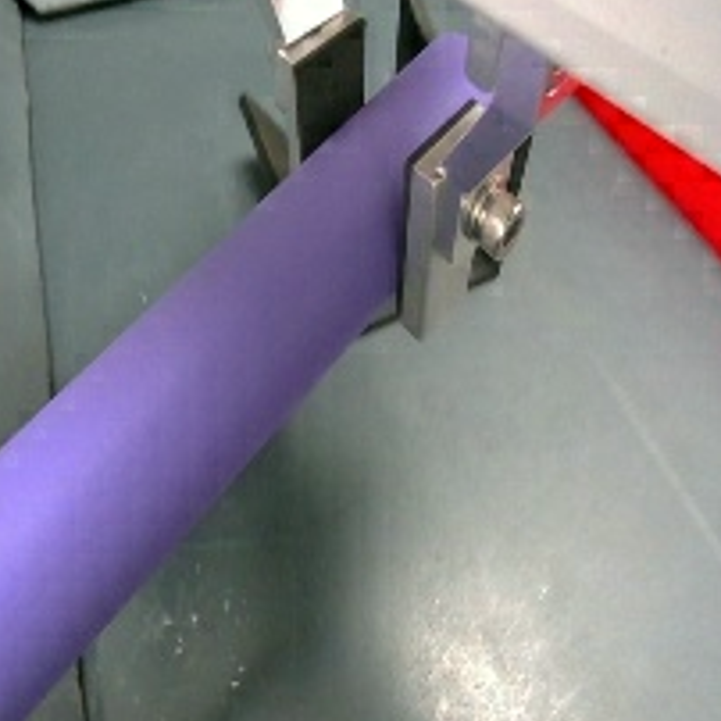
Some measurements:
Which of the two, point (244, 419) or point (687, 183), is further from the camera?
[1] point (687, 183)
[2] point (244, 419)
[1]
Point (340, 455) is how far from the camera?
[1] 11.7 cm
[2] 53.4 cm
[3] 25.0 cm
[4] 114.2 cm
[3]
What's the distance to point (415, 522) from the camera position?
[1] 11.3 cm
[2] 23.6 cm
[2]
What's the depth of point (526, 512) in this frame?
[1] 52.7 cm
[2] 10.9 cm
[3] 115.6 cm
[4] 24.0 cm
[4]
